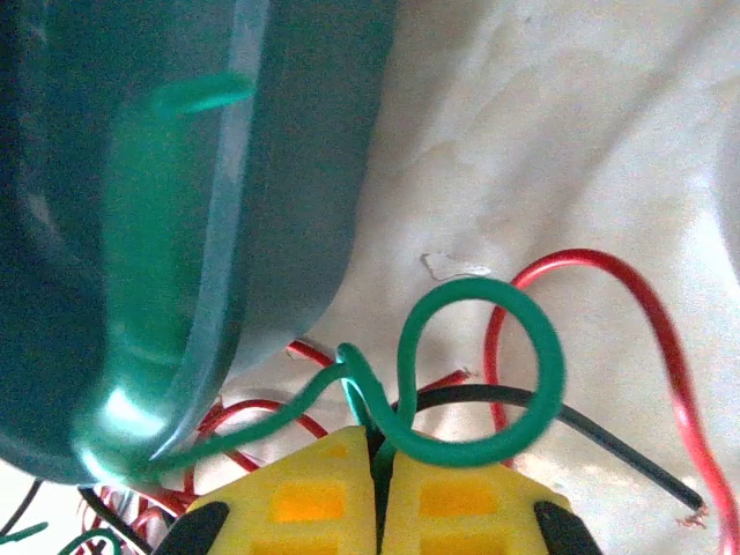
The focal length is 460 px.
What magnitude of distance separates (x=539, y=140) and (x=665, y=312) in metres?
0.047

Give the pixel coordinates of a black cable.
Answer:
[601, 444]

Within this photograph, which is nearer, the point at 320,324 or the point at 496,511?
the point at 496,511

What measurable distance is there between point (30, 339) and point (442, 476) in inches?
4.73

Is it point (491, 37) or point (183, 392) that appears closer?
point (183, 392)

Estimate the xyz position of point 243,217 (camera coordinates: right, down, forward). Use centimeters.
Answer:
(-1.6, -0.8, 5.8)

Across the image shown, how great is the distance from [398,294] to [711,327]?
0.070m

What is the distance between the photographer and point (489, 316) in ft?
0.371

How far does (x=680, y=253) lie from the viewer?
0.312 feet

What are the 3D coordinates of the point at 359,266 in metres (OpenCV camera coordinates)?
(-0.003, -0.004, 0.126)

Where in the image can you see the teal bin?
(175, 174)

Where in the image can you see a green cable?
[486,370]

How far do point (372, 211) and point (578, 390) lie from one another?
68 millimetres

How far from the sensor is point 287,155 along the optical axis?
0.241ft

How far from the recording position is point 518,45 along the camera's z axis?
0.337ft

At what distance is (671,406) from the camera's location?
9.9 centimetres

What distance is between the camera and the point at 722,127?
90mm

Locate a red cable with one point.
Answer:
(665,348)

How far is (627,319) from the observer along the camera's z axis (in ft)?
0.330

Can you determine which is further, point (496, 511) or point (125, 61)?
point (125, 61)

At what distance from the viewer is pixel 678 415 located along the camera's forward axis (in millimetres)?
98
